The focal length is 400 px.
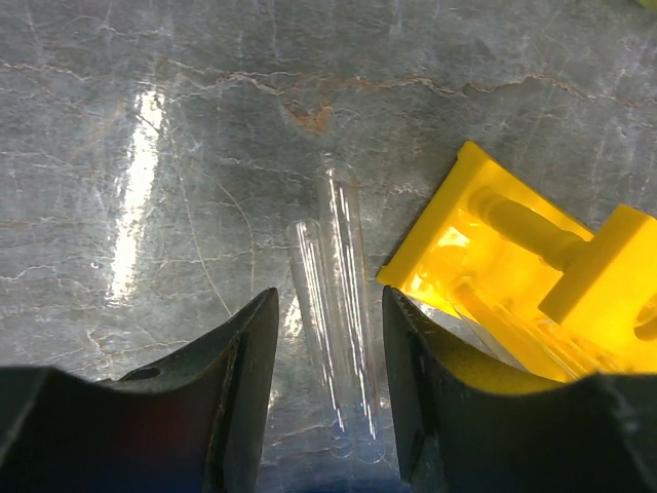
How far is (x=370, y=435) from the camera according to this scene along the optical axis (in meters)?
0.251

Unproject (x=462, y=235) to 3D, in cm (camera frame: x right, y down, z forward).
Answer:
(5.9, -0.6, 18.7)

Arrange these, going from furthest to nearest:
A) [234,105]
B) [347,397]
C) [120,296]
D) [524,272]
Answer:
[347,397], [524,272], [120,296], [234,105]

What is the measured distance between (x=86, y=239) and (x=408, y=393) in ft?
0.459

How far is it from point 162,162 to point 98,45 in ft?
0.143

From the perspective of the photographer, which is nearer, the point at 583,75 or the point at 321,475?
the point at 583,75

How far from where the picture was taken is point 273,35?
0.148 metres

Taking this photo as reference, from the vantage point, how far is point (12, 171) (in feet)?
0.476

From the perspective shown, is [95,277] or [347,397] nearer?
[95,277]

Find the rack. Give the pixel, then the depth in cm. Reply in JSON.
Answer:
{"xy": [534, 277], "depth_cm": 20.9}

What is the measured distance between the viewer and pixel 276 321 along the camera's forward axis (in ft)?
0.480

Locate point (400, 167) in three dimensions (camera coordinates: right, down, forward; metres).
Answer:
(0.030, -0.036, 0.182)

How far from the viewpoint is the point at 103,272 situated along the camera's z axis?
0.552 ft

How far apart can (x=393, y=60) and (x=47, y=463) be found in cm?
16.6

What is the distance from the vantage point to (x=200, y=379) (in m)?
0.069

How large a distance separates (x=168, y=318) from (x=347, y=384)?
105 millimetres

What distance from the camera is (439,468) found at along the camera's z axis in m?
0.073

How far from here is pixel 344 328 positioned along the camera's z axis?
0.694 feet
